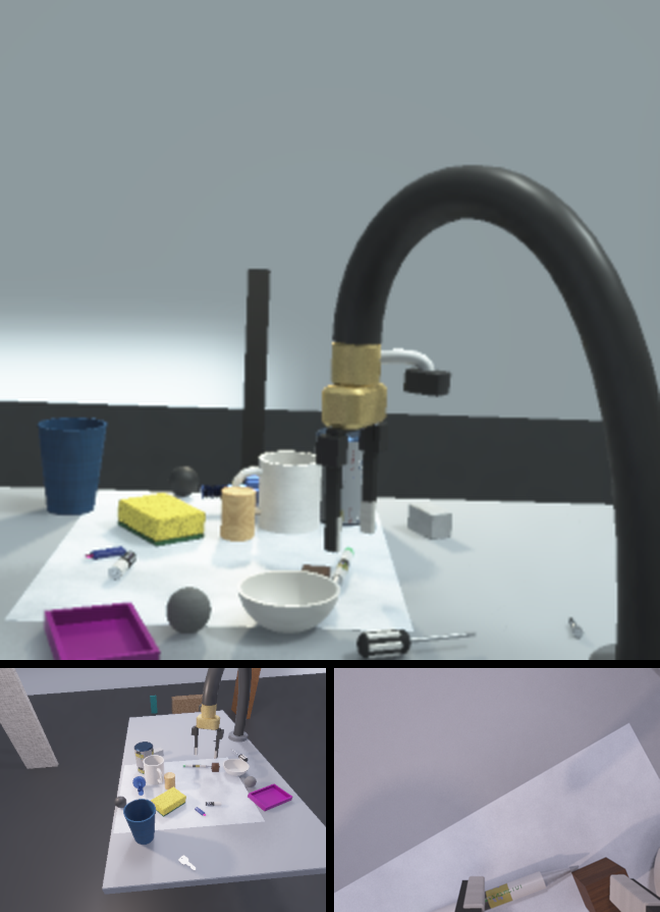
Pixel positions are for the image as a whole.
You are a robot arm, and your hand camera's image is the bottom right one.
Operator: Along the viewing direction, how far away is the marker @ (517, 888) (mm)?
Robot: Roughly 188 millimeters
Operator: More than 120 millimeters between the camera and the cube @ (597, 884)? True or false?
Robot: True
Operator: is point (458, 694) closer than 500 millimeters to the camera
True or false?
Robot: True
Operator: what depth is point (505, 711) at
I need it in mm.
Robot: Roughly 196 millimeters
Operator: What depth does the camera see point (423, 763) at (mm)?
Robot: Roughly 194 millimeters
